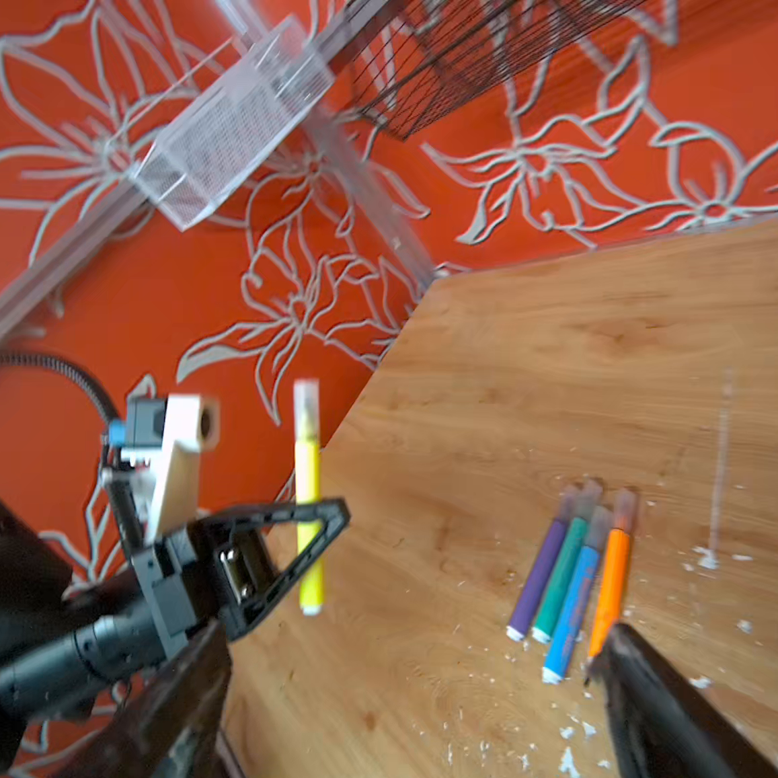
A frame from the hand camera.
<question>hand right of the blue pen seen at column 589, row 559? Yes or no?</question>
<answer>No.</answer>
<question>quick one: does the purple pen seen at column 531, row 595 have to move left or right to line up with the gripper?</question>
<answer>left</answer>
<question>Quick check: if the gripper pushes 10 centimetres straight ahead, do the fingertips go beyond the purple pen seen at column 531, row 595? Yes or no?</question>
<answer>No.</answer>
